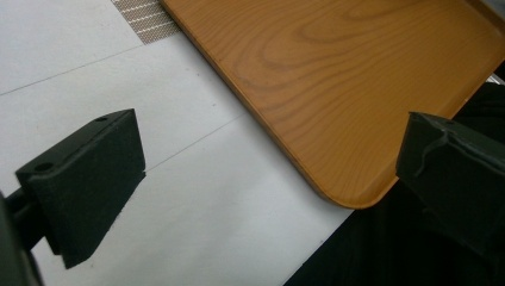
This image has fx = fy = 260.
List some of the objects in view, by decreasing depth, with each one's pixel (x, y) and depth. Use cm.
brown wooden tray: [336, 84]; 23.2 cm
beige woven placemat: [148, 18]; 21.6 cm

